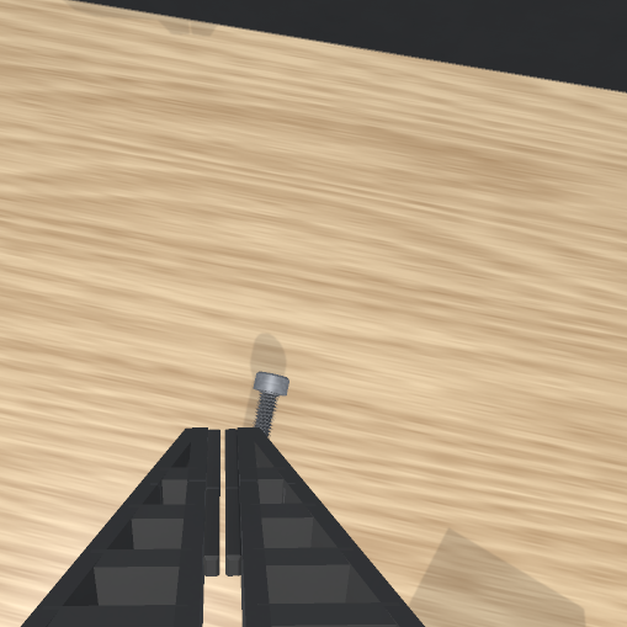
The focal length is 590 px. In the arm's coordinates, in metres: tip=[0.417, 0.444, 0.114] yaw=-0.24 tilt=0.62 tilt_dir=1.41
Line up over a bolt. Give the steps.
Bolt: pixel (269, 397)
Going straight down, the gripper lands at: (239, 430)
Gap right in the image ≈ 0.011 m
Gap up in the image ≈ 0.012 m
Image right, in the arm's axes = (cos(yaw), sin(yaw)) = (cos(-0.24), sin(-0.24)) = (0.971, -0.238)
Image up, in the arm's axes = (-sin(yaw), cos(yaw)) = (0.238, 0.971)
Move = gap right × image right + gap up × image up = 0.011 × (0.971, -0.238) + 0.012 × (0.238, 0.971) = (0.014, 0.009) m
New position = tip + move = (0.417, 0.444) + (0.014, 0.009) = (0.431, 0.453) m
Length of the move = √(0.014² + 0.009²) = 0.017 m
Lined up already (within 0.02 m)? 0.017 < 0.02, so yes
